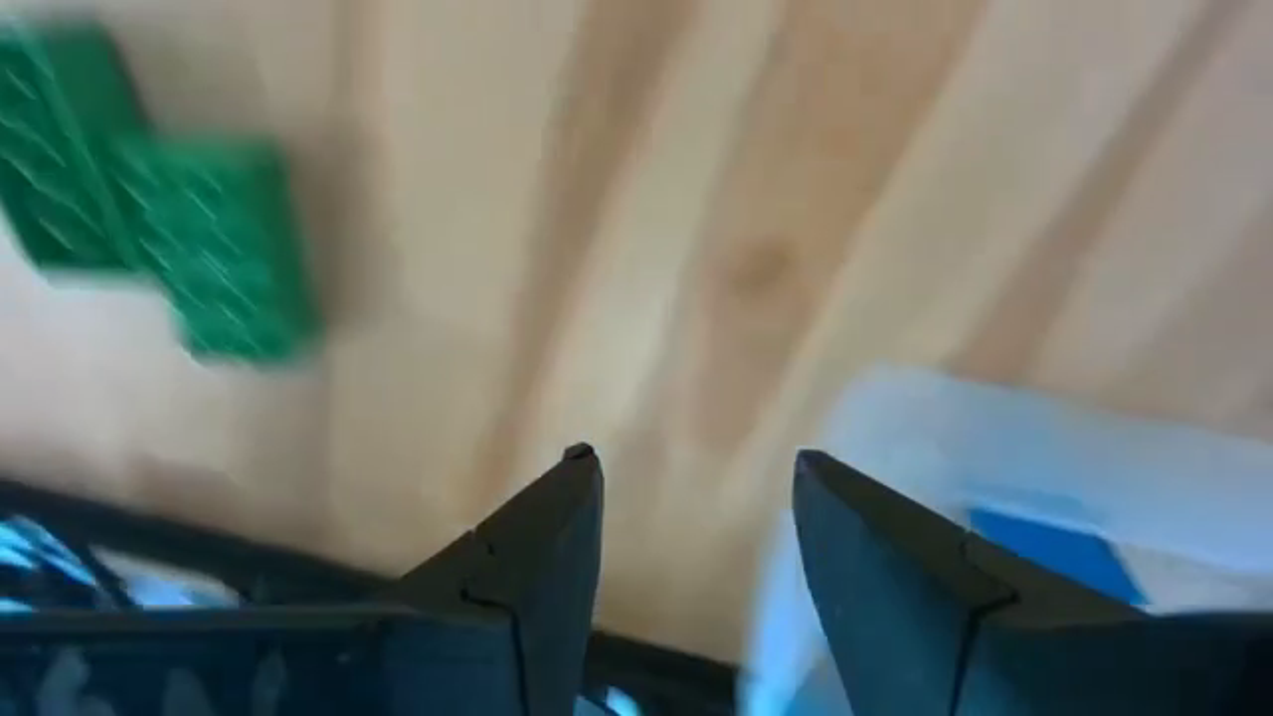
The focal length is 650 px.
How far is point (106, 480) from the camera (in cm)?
24.6
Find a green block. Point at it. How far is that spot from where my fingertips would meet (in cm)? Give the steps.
Where the fingertips would meet: at (702, 476), depth ≈ 11.0 cm
Green block: at (205, 199), depth ≈ 15.8 cm
Ahead = object depth - fingertip depth = 15.8 - 11.0 = 4.8 cm
Right of the fingertips ≈ -11.8 cm
Down from the fingertips ≈ -6.0 cm
Straight-line distance = √(ahead² + right² + down²) = √(4.8² + (-11.8)² + (-6.0)²) = 14.1 cm
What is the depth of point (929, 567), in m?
0.066
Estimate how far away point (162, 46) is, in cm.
15.7
